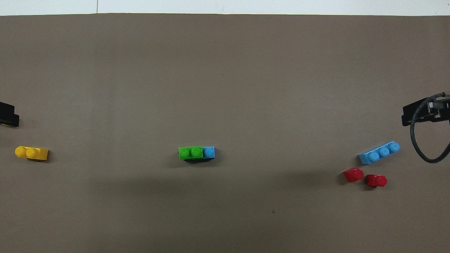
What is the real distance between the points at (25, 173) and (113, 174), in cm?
25.0
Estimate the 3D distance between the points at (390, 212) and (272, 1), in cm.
71.8
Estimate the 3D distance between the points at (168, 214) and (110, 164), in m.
0.223
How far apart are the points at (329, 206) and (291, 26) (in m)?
0.546
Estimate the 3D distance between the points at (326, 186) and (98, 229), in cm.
65.7
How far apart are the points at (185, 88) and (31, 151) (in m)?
0.459
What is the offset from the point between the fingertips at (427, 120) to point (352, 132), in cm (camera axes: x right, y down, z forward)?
-1.4, 1.7, 29.0
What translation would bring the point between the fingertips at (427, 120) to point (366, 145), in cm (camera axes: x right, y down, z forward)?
2.8, 5.4, 28.8
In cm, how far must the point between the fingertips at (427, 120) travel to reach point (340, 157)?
30.4
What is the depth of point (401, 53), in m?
0.883
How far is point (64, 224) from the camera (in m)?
0.819
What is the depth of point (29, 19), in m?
0.906
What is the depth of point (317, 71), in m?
0.881
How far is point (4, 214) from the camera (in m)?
0.836
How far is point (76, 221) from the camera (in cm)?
81.7
